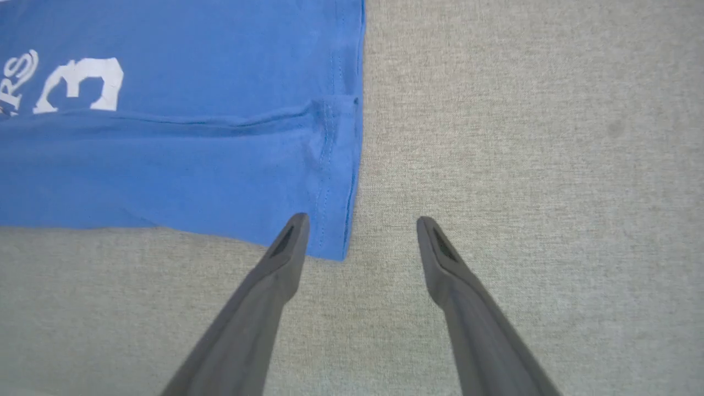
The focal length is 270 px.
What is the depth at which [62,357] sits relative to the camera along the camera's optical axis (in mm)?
184

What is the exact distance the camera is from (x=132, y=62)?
7.77 inches

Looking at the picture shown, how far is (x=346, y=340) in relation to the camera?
0.150 m

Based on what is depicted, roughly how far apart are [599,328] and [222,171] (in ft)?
0.742

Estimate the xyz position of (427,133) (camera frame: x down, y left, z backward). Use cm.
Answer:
(-3.6, -4.3, -15.5)

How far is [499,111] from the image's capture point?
0.151m

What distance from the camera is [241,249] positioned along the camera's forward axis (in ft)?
0.538

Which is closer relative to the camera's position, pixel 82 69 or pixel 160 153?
pixel 160 153

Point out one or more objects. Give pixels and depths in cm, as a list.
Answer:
- garment [181, 165]: 17.4 cm

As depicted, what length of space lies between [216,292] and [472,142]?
17.4cm

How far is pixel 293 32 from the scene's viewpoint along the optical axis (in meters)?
0.179

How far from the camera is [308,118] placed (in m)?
0.162

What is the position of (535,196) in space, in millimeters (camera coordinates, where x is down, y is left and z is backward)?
(0, -98, -143)

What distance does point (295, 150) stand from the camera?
0.160 meters

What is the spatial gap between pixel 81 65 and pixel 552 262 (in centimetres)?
35.5

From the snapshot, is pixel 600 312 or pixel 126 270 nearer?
pixel 600 312

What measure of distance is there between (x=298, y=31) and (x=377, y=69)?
0.200 ft

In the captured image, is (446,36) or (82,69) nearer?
(446,36)
